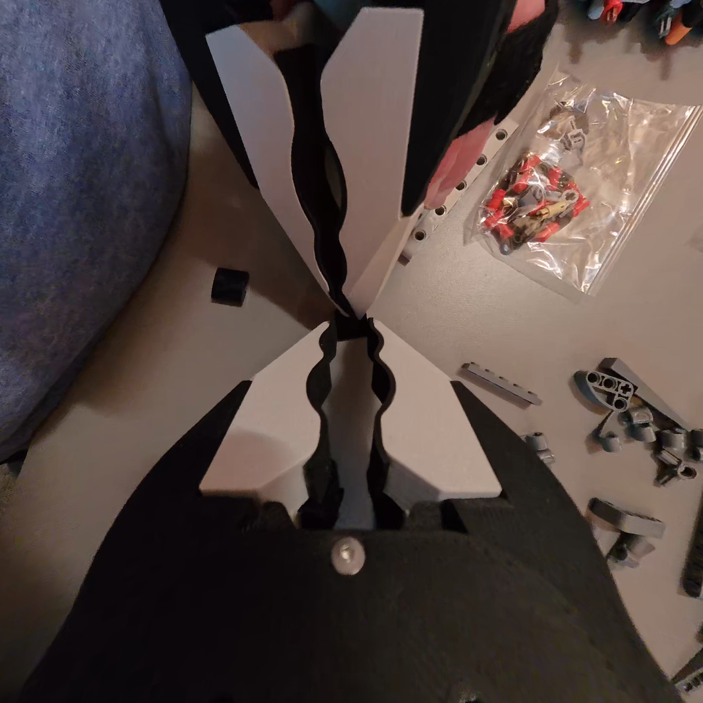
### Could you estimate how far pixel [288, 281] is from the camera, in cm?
Approximately 15.8 cm

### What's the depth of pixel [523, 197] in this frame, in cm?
Approximately 14.6 cm

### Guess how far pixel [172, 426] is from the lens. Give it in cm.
Approximately 15.8 cm

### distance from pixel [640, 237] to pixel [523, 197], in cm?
Approximately 6.7 cm

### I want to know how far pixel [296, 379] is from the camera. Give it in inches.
Approximately 3.7 in

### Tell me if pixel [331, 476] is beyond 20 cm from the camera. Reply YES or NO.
NO

